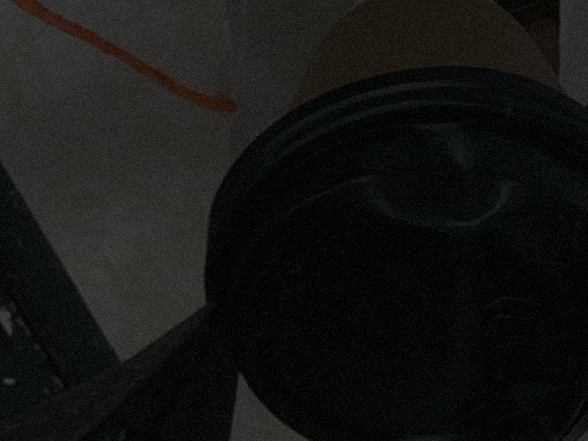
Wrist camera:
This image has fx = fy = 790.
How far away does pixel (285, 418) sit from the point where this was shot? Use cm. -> 15.1
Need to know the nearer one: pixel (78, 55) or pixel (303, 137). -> pixel (303, 137)
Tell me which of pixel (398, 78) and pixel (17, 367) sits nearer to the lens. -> pixel (398, 78)
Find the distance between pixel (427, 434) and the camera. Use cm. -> 14.8
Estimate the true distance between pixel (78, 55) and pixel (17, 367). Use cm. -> 18.9
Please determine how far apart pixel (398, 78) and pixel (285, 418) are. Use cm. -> 6.7
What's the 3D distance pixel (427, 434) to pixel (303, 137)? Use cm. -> 6.1
